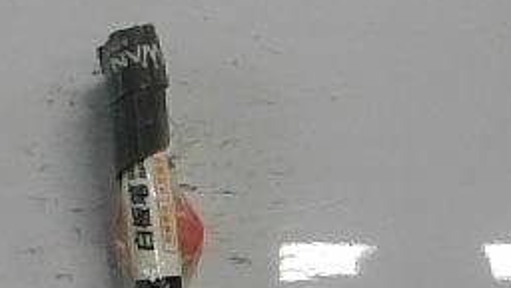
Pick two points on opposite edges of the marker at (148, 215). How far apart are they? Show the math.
True size ≈ 1.7 cm
Opposite edges: (123, 219), (176, 211)
Apparent size = √((176 - 123)² + (219 - 211)²) = 54 px
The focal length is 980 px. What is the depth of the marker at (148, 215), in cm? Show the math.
Depth = focal length × true size / apparent size = 980 × 1.7 / 54 = 30.9 cm
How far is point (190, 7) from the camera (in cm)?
33.7
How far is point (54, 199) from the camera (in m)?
0.330
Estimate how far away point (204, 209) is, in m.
0.328
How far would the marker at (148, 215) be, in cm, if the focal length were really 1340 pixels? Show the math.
Depth = focal length × true size / apparent size = 1340 × 1.7 / 54 = 42.2 cm
